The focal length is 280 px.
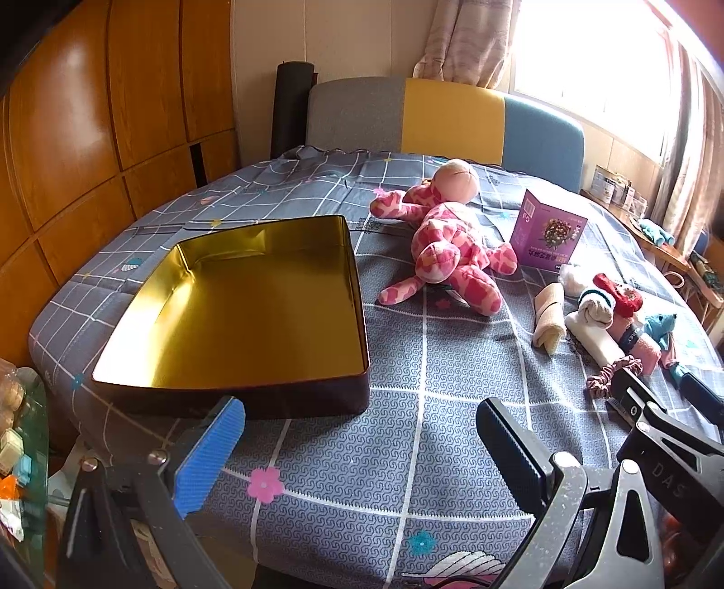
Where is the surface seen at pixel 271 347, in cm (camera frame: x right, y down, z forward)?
(-9.0, 3.2, 27.3)

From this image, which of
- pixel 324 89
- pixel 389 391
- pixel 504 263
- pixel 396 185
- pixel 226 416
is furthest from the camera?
pixel 324 89

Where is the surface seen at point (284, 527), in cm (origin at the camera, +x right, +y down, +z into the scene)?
(-5.3, 14.9, 15.0)

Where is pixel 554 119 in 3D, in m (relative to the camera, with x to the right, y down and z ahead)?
(0.751, -0.754, 0.660)

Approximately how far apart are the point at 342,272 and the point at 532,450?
323 mm

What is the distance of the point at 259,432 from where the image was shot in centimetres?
20.5

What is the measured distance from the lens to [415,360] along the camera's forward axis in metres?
0.258

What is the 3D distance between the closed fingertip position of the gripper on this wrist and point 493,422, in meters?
0.065

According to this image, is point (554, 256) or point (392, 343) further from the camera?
point (554, 256)

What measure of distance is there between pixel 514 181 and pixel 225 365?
889 millimetres

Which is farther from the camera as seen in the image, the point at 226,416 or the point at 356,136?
the point at 356,136

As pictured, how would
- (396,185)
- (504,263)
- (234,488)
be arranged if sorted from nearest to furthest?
(234,488) → (504,263) → (396,185)

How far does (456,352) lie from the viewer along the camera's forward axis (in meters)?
0.266

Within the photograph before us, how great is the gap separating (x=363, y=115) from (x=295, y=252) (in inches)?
31.14

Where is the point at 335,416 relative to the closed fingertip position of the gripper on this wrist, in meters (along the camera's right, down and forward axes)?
(-0.019, 0.048, 0.087)

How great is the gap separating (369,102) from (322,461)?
1.105m

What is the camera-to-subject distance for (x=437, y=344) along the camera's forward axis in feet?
0.903

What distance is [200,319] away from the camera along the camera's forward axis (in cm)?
30.7

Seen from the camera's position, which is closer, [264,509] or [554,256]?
[264,509]

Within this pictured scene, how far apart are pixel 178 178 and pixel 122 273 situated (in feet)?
2.357

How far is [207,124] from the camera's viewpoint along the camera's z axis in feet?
2.990

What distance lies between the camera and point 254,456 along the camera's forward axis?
188 millimetres

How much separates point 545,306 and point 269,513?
1.159 feet

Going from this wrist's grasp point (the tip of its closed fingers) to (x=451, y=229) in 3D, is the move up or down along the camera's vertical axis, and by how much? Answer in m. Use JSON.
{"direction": "up", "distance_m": 0.134}

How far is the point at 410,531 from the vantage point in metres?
0.149

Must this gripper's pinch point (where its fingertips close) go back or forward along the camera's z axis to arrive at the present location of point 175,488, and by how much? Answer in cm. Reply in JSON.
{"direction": "back", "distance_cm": 7.9}

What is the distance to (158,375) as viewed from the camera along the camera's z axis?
0.795 ft
